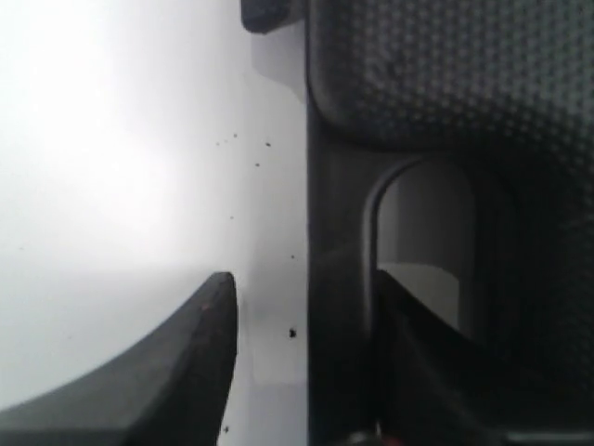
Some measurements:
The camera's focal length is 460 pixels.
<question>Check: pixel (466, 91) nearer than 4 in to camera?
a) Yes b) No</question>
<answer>a</answer>
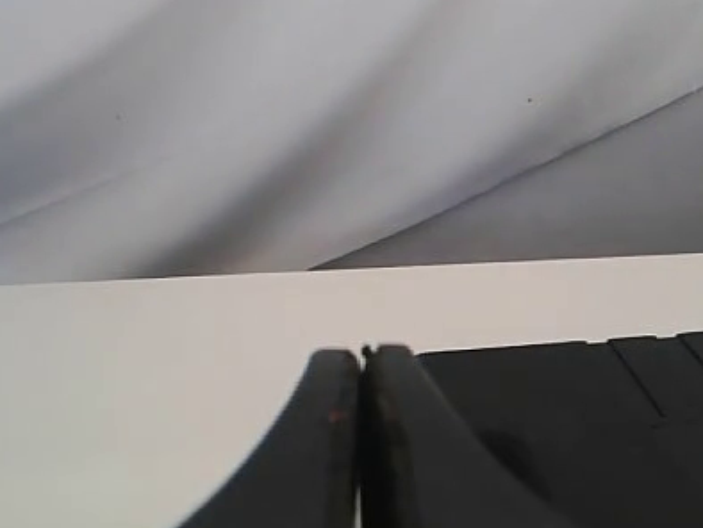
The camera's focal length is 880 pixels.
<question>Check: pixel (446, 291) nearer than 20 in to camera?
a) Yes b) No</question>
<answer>b</answer>
